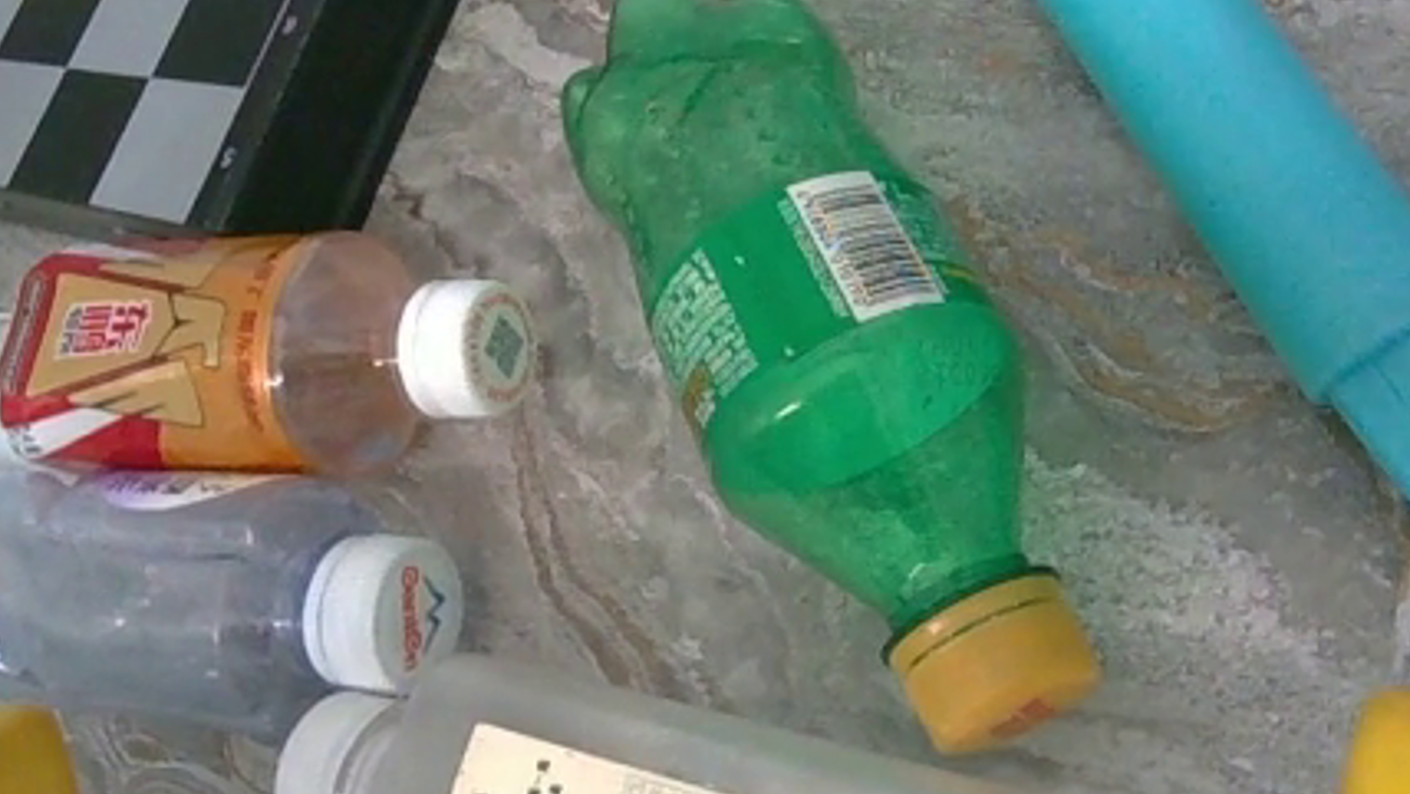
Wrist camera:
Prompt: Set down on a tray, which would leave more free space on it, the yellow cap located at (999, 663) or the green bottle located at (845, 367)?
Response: The yellow cap

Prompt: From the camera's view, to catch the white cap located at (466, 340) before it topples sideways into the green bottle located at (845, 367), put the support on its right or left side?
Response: Right

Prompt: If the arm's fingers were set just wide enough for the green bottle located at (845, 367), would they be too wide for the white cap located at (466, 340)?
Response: Yes

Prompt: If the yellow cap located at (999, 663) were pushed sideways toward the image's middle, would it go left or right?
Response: Left

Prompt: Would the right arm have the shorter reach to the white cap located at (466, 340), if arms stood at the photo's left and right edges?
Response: No

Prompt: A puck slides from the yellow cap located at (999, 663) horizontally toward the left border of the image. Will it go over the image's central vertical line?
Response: Yes

